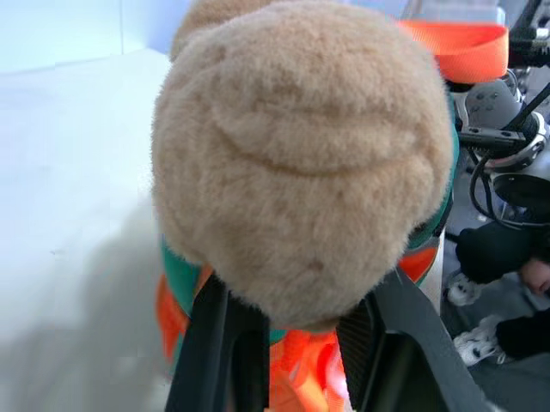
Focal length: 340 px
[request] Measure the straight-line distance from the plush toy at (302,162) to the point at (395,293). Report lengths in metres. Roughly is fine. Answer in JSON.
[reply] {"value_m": 0.03}
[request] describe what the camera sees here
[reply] A fuzzy tan plush toy is up close between two black gripper fingers over a white surface, with orange and green material behind it and cables, equipment and part of a person on the right.
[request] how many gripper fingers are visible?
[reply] Two
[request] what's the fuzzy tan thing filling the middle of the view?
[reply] It looks like part of a plush toy, seen very close up.
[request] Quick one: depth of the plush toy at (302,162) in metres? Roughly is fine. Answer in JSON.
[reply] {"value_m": 0.06}
